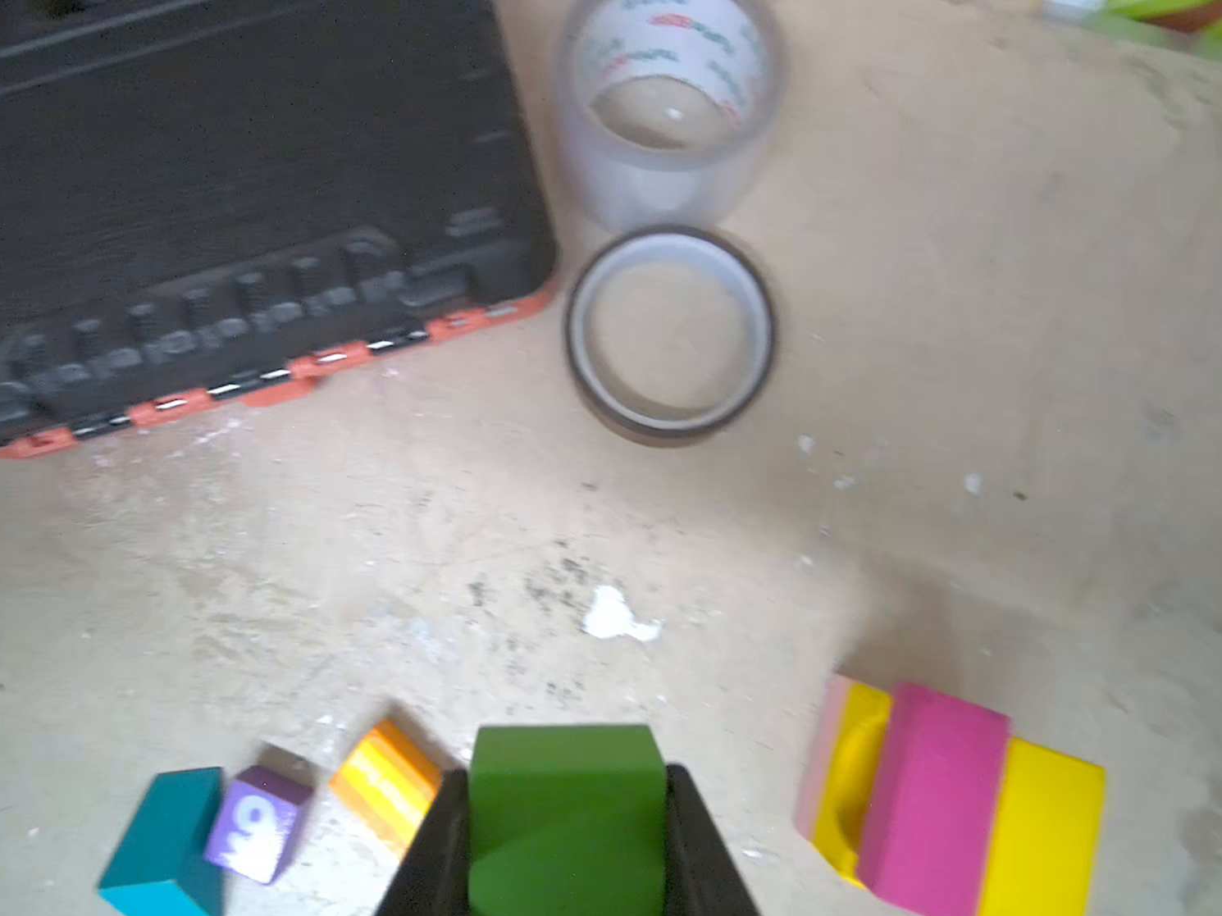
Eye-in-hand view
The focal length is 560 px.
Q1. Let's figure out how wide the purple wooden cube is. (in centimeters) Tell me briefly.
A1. Just about 3.2 centimeters.

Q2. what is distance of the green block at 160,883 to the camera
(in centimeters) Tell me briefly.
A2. 20.1 centimeters, roughly.

